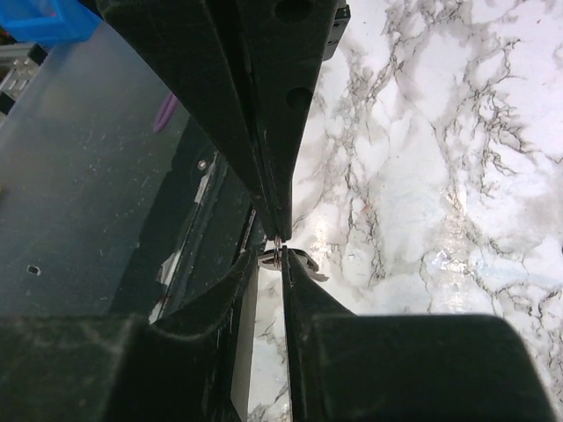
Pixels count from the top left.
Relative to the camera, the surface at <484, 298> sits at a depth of 10.8 inches.
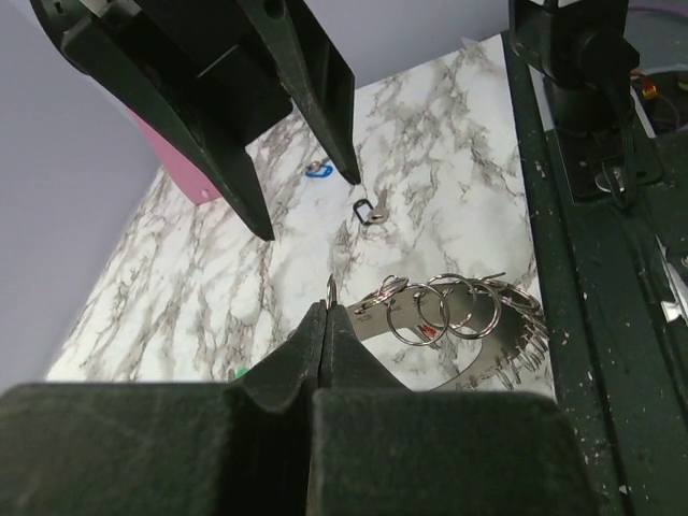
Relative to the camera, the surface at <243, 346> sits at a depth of 18.7 inches.
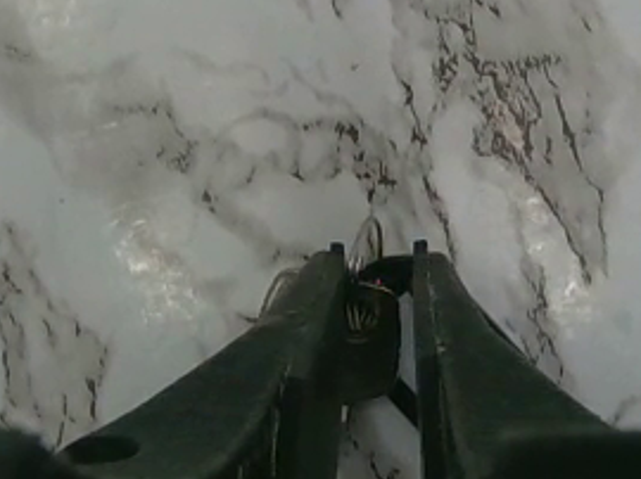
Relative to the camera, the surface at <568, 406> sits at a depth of 3.4 inches.
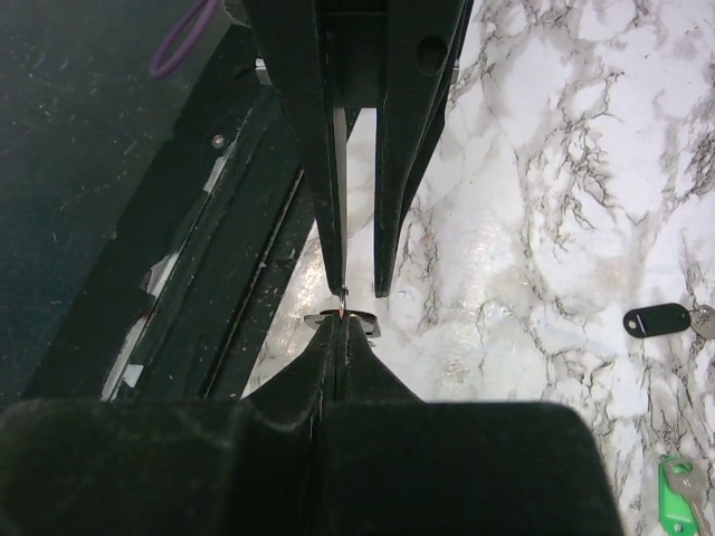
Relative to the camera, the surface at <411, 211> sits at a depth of 14.2 inches.
